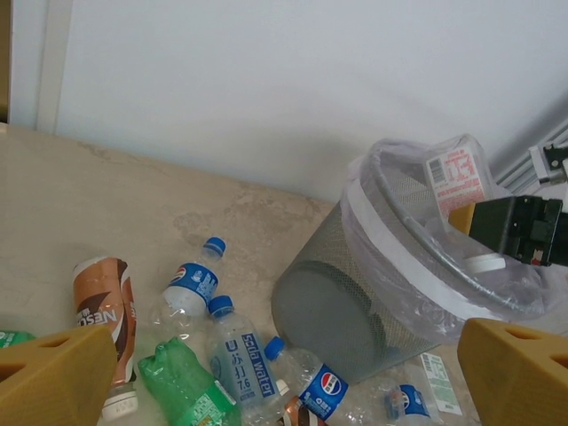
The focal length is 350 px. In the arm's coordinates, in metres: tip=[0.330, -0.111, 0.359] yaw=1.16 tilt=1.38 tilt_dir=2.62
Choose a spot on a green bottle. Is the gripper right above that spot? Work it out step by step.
Green bottle: at (192, 398)
Spot straight below the gripper: below the picture
Offset right in the picture ≈ 0.056 m
Offset up in the picture ≈ 0.096 m
Picture right, in the arm's axes = (cos(yaw), sin(yaw)) = (cos(1.16), sin(1.16)) = (0.399, 0.917)
Picture up, in the arm's axes = (-sin(yaw), cos(yaw)) = (-0.917, 0.399)
Move = offset right × picture right + offset up × picture up = 0.056 × (0.399, 0.917) + 0.096 × (-0.917, 0.399) = (-0.066, 0.090) m
Goal = tip + move = (0.330, -0.111) + (-0.066, 0.090) = (0.264, -0.021) m
Distance to move = √((-0.066)² + 0.090²) = 0.112 m
Lined up (within 0.02 m)? 0.112 ≥ 0.02, so no
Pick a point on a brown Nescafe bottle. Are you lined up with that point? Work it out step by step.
Brown Nescafe bottle: at (101, 279)
Spot straight below the gripper: below the picture
Offset right in the picture ≈ -0.070 m
Offset up in the picture ≈ 0.190 m
Picture right, in the arm's axes = (cos(yaw), sin(yaw)) = (cos(1.16), sin(1.16)) = (0.399, 0.917)
Picture up, in the arm's axes = (-sin(yaw), cos(yaw)) = (-0.917, 0.399)
Move = offset right × picture right + offset up × picture up = -0.070 × (0.399, 0.917) + 0.190 × (-0.917, 0.399) = (-0.202, 0.012) m
Goal = tip + move = (0.330, -0.111) + (-0.202, 0.012) = (0.128, -0.099) m
Distance to move = √((-0.202)² + 0.012²) = 0.202 m
Lined up (within 0.02 m)? 0.202 ≥ 0.02, so no
